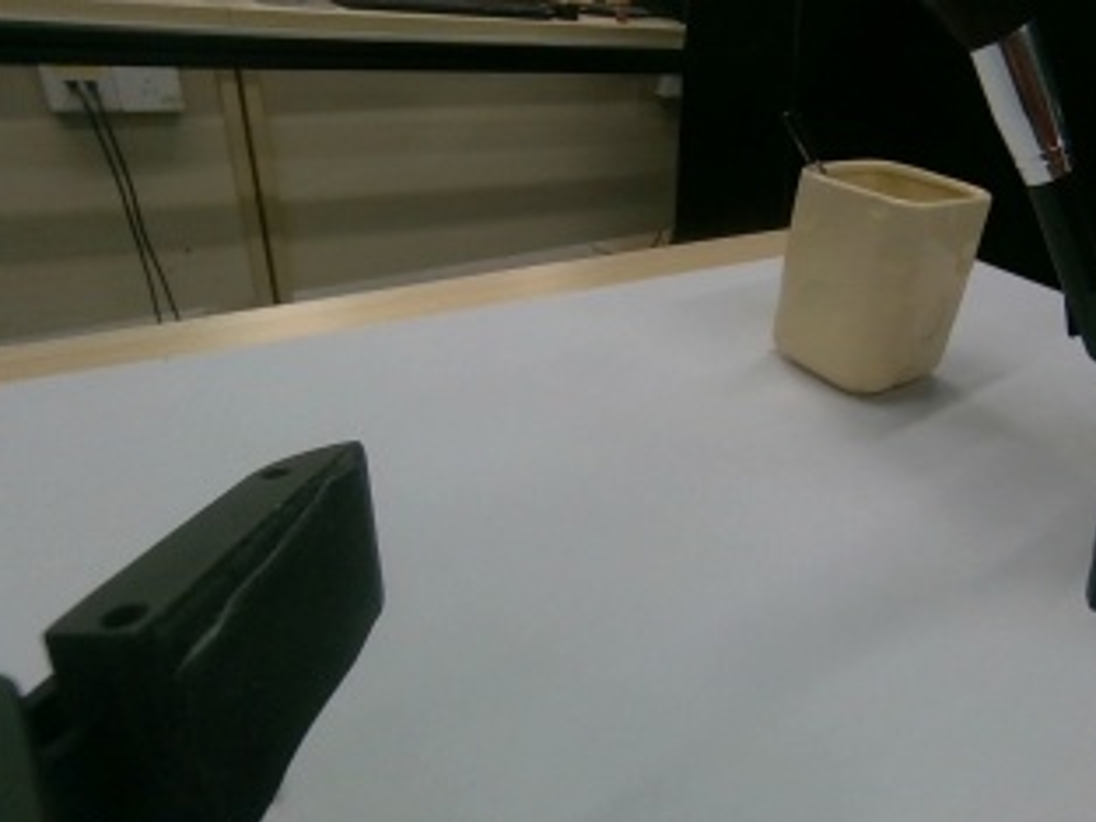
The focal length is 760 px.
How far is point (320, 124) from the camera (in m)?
1.375
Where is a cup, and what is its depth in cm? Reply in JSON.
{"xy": [880, 271], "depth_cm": 37.7}
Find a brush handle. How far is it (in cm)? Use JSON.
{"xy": [1045, 159], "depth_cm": 25.4}
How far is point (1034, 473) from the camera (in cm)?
37.2
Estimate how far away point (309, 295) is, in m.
1.513
